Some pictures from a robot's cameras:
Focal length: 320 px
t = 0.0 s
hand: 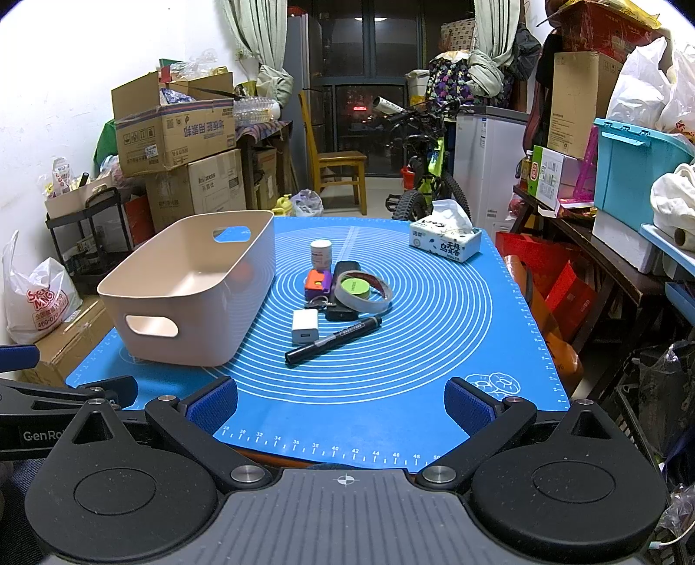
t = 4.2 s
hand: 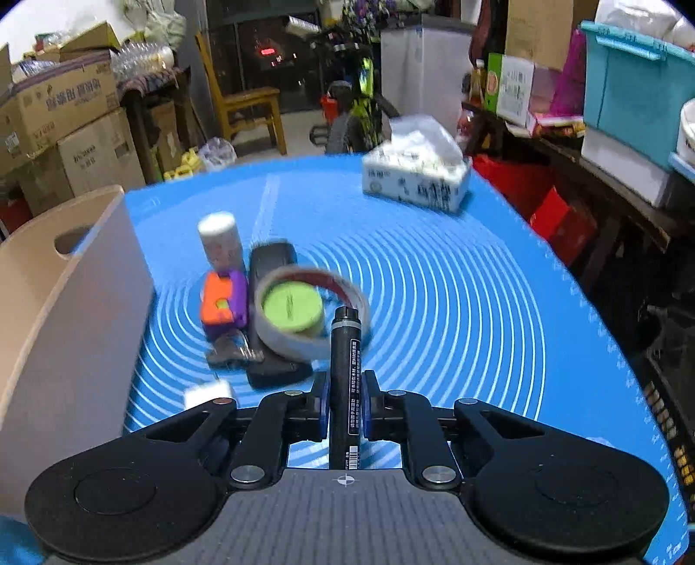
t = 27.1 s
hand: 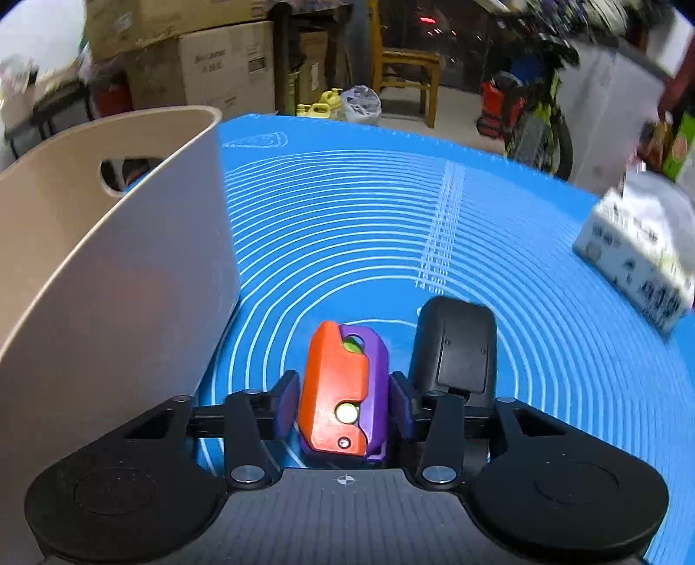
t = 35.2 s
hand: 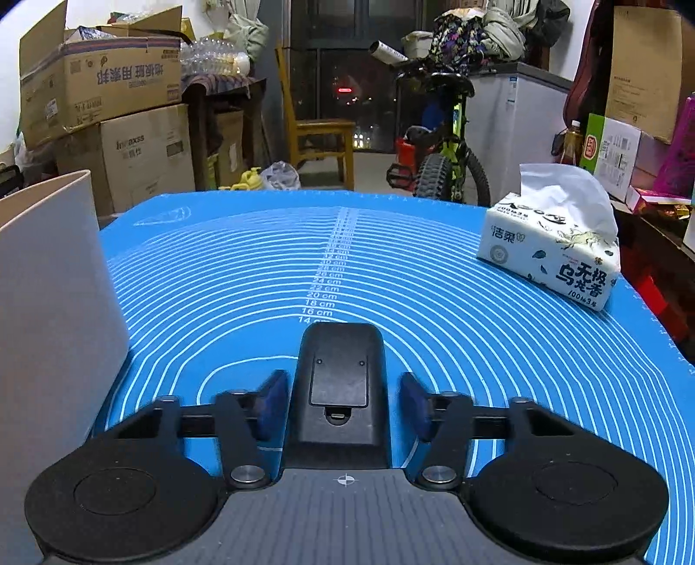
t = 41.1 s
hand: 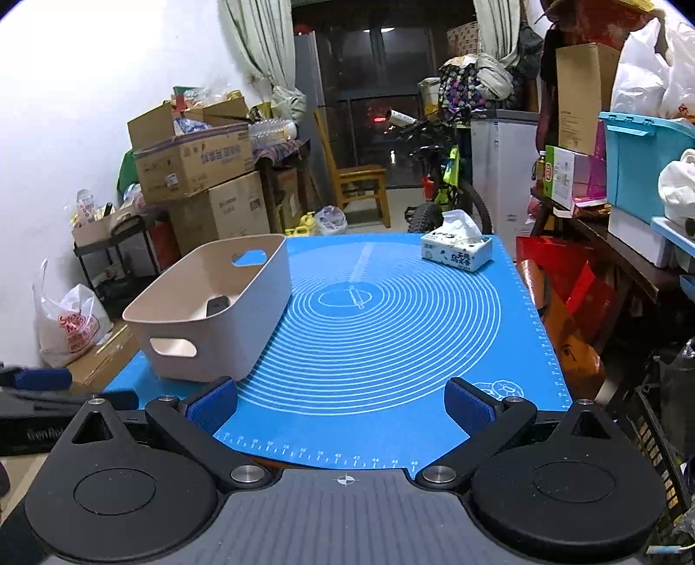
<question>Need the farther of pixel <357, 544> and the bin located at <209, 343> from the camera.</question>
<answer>the bin located at <209, 343></answer>
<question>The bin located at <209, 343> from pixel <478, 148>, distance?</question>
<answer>approximately 1944 mm</answer>
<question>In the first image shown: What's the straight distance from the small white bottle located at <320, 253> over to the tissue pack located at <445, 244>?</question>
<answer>approximately 260 mm</answer>
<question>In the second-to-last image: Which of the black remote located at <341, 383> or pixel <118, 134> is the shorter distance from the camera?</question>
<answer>the black remote located at <341, 383></answer>
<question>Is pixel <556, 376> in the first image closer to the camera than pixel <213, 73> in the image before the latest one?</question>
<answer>yes</answer>
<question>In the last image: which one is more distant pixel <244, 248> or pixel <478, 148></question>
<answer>pixel <478, 148></answer>
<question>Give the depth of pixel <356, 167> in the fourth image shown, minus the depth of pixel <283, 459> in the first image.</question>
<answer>2161 mm</answer>
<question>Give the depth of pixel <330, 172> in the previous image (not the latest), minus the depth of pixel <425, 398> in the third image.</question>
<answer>2183 mm</answer>
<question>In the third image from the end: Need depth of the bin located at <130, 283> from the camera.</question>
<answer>approximately 88 mm</answer>
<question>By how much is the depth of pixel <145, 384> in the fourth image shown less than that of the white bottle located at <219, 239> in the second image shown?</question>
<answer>116 mm</answer>
